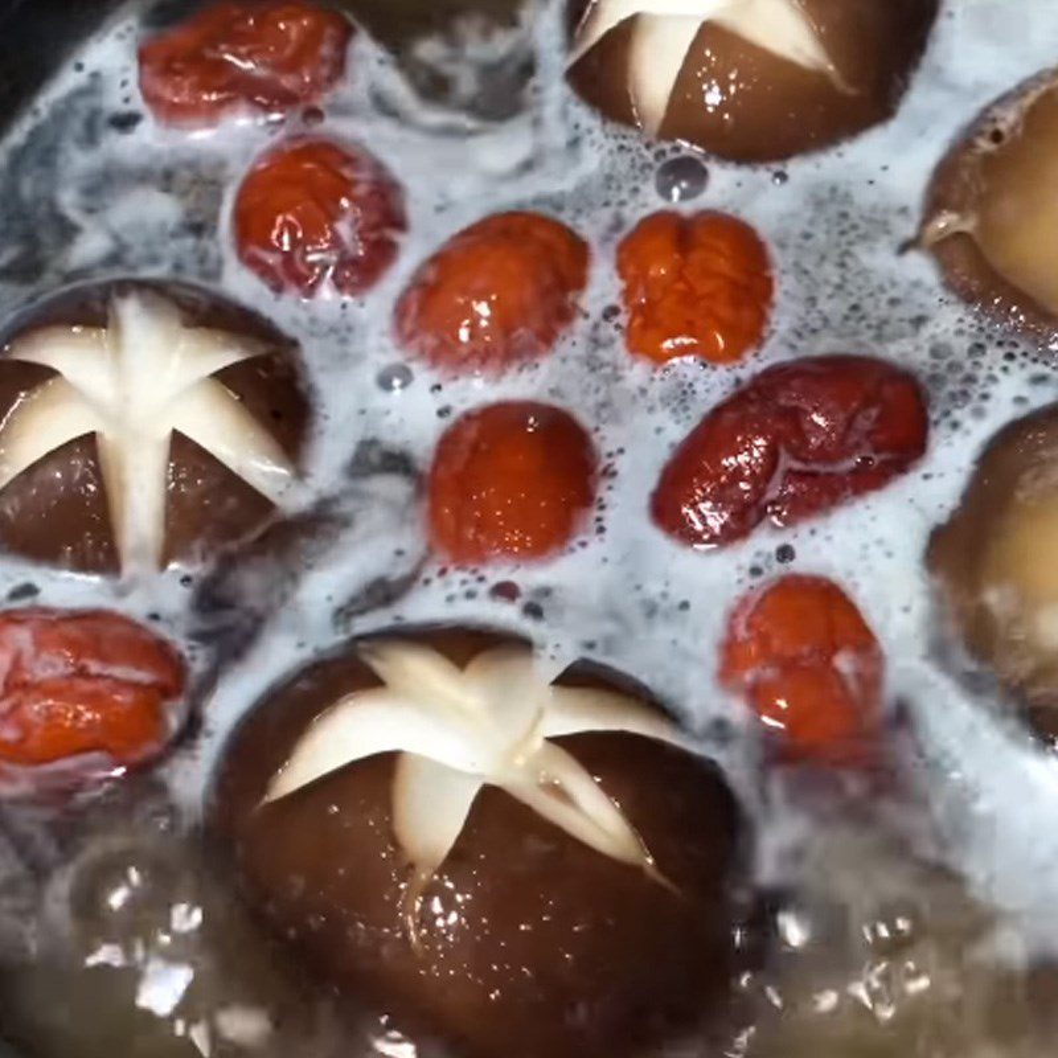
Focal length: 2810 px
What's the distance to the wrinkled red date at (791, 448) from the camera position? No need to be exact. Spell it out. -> Twenty-five centimetres
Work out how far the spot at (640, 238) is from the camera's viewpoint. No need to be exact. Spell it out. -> Twenty-six centimetres
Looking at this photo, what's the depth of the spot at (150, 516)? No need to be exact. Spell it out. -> Twenty-five centimetres
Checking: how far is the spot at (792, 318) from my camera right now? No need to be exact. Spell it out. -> Twenty-six centimetres
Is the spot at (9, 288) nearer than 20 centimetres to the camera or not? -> No
